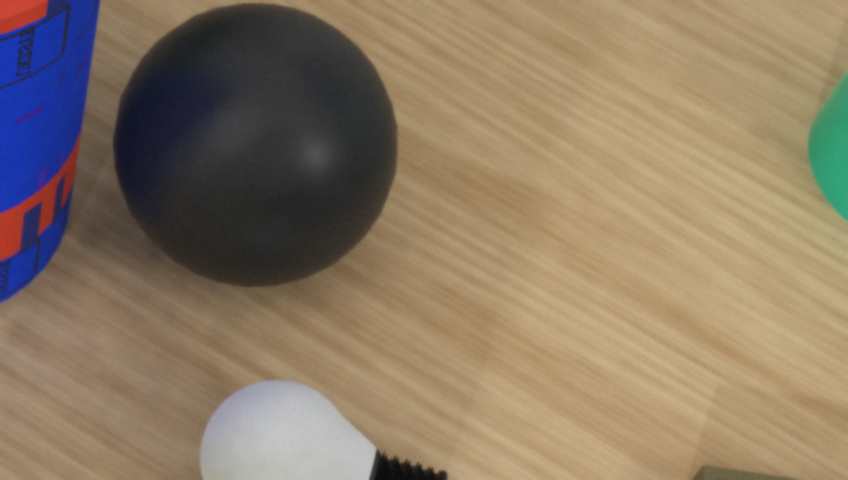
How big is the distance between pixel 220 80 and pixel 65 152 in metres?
0.037

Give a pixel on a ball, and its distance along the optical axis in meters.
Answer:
(255, 144), 0.402 meters

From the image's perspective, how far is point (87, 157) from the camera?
462 millimetres

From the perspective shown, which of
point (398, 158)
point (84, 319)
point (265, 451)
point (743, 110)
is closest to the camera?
point (265, 451)

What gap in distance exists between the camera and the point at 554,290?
1.554ft

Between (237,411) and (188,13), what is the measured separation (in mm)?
140

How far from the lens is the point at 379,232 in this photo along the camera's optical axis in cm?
47.1

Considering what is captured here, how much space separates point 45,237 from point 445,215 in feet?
0.356

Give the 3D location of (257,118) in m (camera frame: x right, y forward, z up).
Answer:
(-0.036, 0.402, 0.026)

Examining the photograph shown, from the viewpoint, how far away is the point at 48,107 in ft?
1.234

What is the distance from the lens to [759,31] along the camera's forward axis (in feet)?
1.787

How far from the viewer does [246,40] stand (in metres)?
0.410

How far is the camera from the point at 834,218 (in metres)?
0.511

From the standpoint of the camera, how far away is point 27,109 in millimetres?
370

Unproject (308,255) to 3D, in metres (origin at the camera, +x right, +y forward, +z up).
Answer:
(-0.026, 0.419, -0.004)

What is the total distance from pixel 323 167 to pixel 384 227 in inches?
2.66

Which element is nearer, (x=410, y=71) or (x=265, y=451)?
(x=265, y=451)

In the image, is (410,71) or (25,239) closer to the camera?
(25,239)
